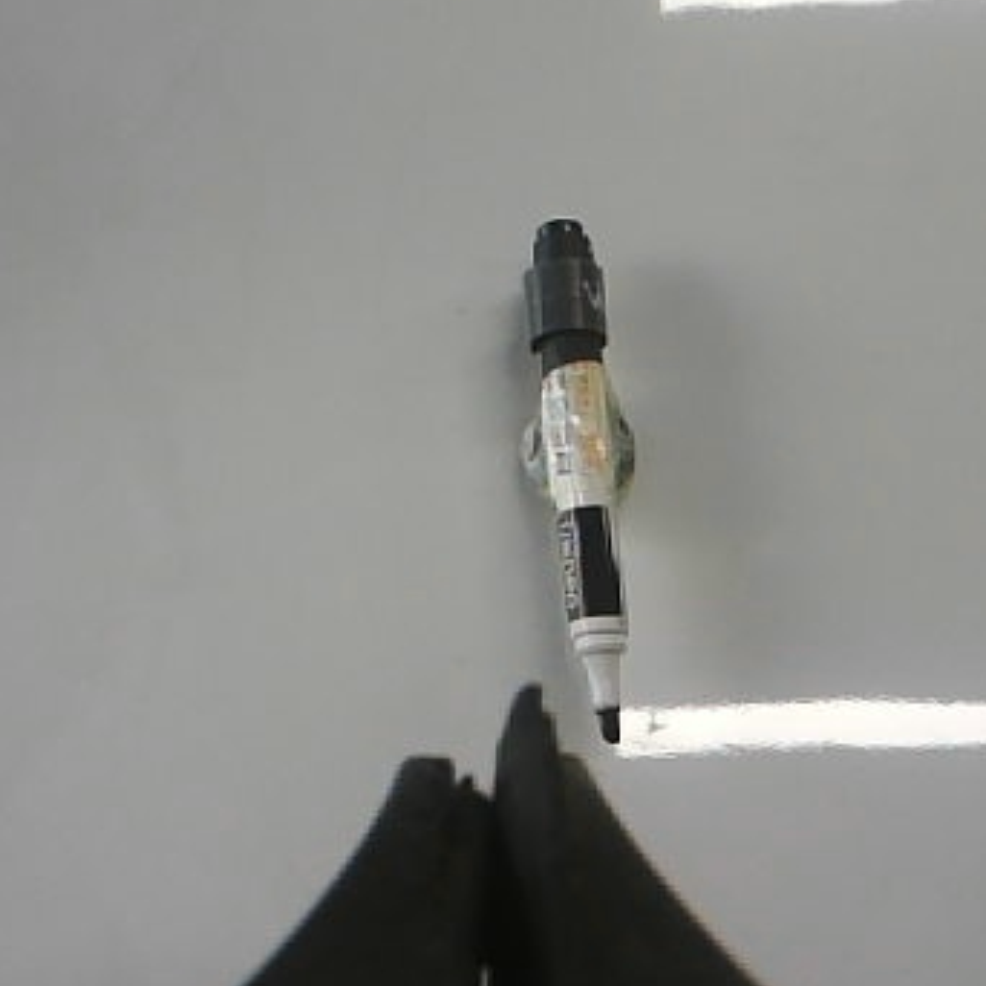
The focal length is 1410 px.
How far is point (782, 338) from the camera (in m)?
0.38
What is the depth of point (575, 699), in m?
0.36
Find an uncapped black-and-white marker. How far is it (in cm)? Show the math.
Pixel: (578, 503)
Opposite edges: (579, 223), (579, 658)
Size in pixels = 658 − 223 = 435 px
Real size ≈ 11.3 cm
Depth = focal length × real size ÷ size in pixels = 1410 × 11.3 ÷ 435 = 36.6 cm
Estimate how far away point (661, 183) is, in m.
0.39
